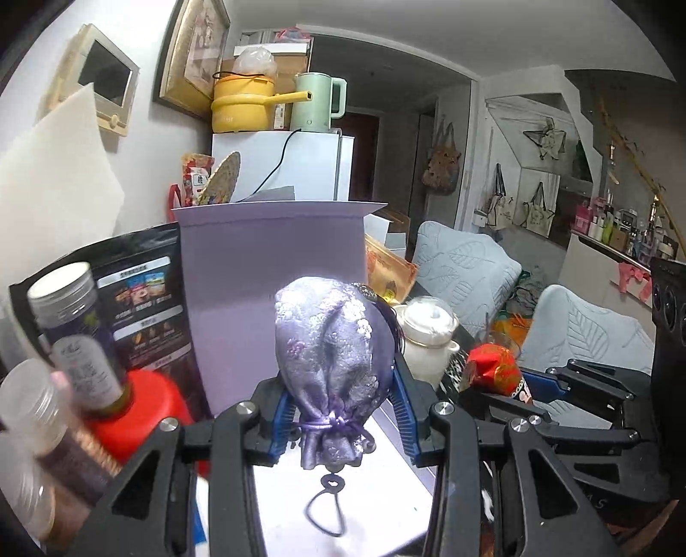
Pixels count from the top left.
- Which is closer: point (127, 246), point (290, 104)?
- Point (127, 246)
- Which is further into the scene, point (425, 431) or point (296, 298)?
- Point (296, 298)
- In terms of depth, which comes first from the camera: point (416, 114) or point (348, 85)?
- Point (348, 85)
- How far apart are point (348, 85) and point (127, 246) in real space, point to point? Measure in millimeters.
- Approx. 2935 mm
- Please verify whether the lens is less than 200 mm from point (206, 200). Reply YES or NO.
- NO
